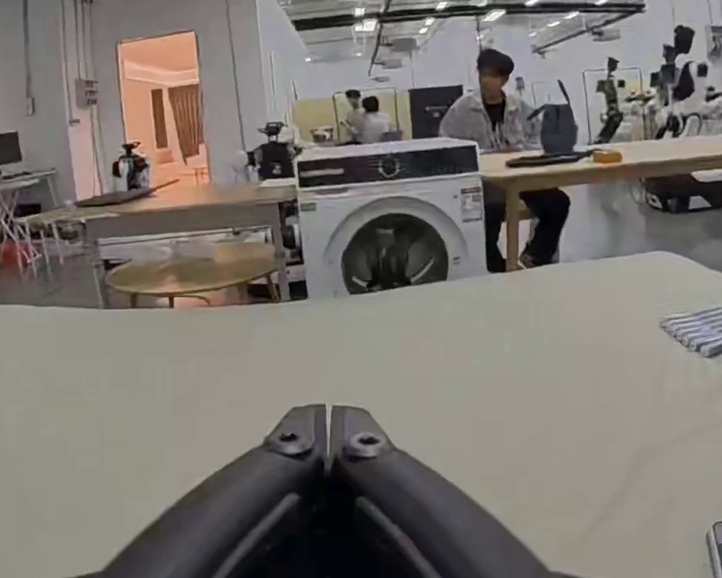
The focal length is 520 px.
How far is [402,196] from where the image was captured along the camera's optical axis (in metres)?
1.590

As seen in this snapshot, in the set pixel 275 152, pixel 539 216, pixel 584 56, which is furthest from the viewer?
pixel 584 56

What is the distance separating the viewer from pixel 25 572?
0.395 meters

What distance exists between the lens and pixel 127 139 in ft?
20.208

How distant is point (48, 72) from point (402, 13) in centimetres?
569.8

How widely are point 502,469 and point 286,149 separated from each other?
8.726ft

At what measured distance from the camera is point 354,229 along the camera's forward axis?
1.631 metres

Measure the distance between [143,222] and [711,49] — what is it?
266.58 inches

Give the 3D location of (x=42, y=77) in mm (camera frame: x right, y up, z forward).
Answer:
(-3909, 2432, 5143)

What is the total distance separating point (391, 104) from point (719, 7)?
521.3cm

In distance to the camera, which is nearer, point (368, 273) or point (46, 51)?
point (368, 273)

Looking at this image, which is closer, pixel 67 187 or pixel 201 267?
pixel 201 267

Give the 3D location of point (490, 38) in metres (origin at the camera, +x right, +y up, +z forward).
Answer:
(2.341, 4.252, 8.105)

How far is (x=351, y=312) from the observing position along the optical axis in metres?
1.060

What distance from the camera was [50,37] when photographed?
197.43 inches

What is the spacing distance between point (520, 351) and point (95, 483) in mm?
636

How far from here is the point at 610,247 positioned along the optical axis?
338.9 cm

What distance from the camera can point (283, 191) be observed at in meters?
1.765

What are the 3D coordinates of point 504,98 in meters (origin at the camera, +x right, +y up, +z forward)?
(0.830, 1.045, 2.723)

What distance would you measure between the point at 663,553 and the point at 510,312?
0.615 meters

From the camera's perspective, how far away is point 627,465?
511 millimetres

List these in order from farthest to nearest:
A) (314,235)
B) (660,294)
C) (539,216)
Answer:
(539,216) → (314,235) → (660,294)

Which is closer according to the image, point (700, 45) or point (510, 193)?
point (510, 193)
